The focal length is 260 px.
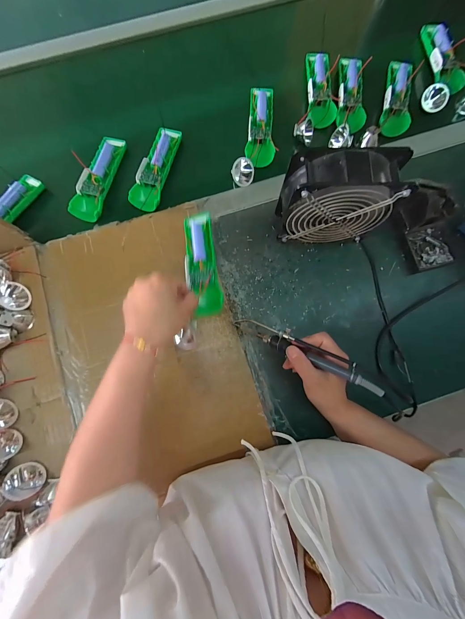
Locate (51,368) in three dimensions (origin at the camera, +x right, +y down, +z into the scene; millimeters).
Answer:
(-267, 87, 378)

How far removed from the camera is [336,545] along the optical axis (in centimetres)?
20.1

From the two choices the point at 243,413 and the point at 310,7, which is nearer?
the point at 243,413

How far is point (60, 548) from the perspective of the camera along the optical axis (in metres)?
0.20

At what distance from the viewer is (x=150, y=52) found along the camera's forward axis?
634 millimetres

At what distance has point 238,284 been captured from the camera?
422mm

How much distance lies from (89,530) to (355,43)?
93.0 cm

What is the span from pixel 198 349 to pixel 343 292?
0.821 feet

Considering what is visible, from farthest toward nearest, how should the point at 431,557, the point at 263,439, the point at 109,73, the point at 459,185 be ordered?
the point at 109,73
the point at 459,185
the point at 263,439
the point at 431,557

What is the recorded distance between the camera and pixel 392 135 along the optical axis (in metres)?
0.43

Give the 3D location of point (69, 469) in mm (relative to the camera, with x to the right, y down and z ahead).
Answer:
(-153, 150, 241)

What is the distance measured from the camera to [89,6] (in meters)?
0.61

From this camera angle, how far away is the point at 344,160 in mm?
291

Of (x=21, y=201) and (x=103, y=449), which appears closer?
(x=103, y=449)

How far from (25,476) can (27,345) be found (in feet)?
0.57

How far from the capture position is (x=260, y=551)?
0.663 ft

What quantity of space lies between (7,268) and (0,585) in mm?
371

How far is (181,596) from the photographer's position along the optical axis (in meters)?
0.17

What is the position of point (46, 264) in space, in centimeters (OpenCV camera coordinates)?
(-29.7, -7.2, 41.0)

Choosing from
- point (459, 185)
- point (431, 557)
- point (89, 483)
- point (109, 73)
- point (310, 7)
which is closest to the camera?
point (431, 557)

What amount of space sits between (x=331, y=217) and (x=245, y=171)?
0.18 metres

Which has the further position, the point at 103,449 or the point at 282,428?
the point at 282,428
